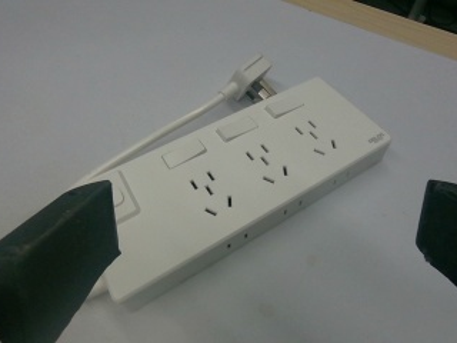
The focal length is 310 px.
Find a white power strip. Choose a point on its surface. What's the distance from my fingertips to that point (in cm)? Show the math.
Where the fingertips would meet: pixel (261, 189), depth ≈ 11.2 cm
White power strip: pixel (210, 189), depth ≈ 20.1 cm
Forward = object depth - fingertip depth = 20.1 - 11.2 = 8.9 cm
Right of the fingertips ≈ -2.6 cm
Down from the fingertips ≈ 0.5 cm
Straight-line distance = √(forward² + right² + down²) = √(8.9² + (-2.6)² + 0.5²) = 9.3 cm
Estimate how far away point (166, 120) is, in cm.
27.1
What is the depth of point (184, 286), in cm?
19.0
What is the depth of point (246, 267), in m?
0.197
